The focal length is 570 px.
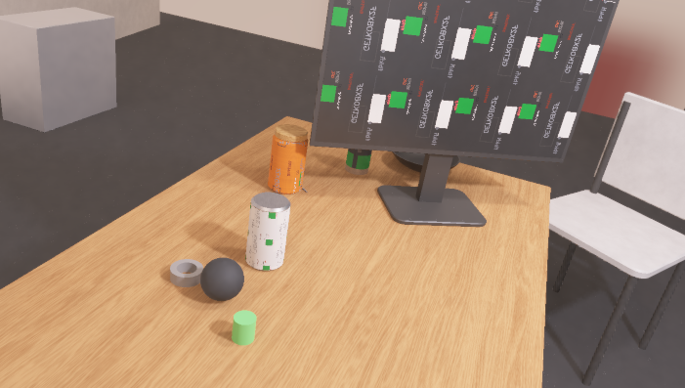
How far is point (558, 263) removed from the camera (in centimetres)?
257.9

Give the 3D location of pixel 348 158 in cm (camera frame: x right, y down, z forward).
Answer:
(1.4, -8.6, 139.4)

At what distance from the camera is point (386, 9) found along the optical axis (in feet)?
3.493

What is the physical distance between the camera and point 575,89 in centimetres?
122.4

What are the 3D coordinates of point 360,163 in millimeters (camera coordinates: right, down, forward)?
(43, -73, 1383)

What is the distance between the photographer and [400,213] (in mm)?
1224

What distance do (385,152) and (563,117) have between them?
481 millimetres

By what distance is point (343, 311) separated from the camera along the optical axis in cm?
91.1

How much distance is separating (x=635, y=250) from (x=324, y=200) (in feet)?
3.638

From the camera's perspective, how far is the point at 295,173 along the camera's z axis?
4.009 feet

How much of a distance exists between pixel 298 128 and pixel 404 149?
230 millimetres

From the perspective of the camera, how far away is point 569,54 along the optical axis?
118.2 cm

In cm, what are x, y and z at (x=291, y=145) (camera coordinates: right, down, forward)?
(-10.6, -10.2, 118.7)

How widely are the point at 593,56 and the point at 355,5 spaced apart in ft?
1.733

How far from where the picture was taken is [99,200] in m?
2.457

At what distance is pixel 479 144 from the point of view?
4.068 feet

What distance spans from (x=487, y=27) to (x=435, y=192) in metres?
0.371
